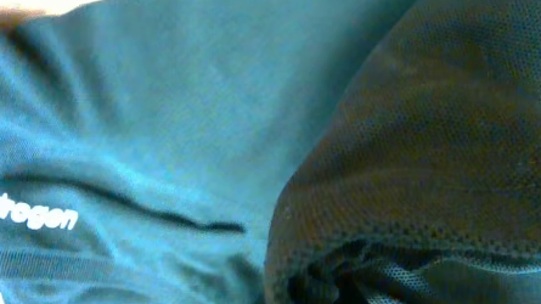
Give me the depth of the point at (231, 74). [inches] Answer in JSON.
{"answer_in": 6.2}
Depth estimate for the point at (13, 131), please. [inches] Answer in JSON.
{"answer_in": 7.4}
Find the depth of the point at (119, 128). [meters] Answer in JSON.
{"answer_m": 0.170}
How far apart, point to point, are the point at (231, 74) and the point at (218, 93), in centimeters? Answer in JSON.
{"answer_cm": 0.9}
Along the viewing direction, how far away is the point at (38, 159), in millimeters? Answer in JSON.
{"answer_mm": 201}
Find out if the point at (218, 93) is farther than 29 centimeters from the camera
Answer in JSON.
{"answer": false}
